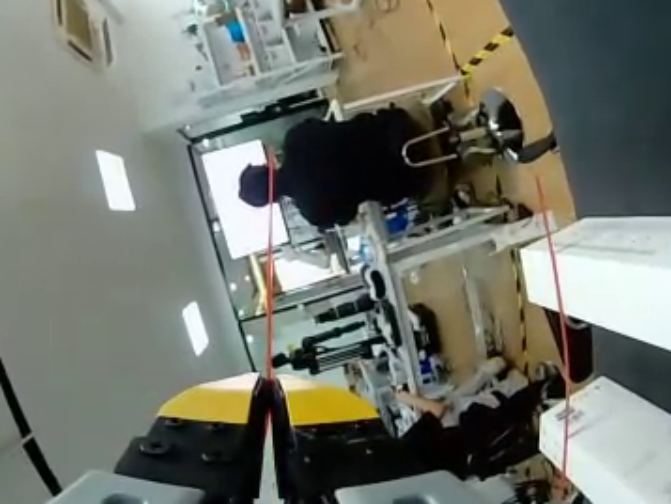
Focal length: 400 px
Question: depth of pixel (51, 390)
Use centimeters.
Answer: 172 centimetres

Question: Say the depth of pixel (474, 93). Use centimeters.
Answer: 187 centimetres

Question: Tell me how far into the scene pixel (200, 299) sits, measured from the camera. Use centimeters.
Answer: 520 centimetres

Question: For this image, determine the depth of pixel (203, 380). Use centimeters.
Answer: 444 centimetres

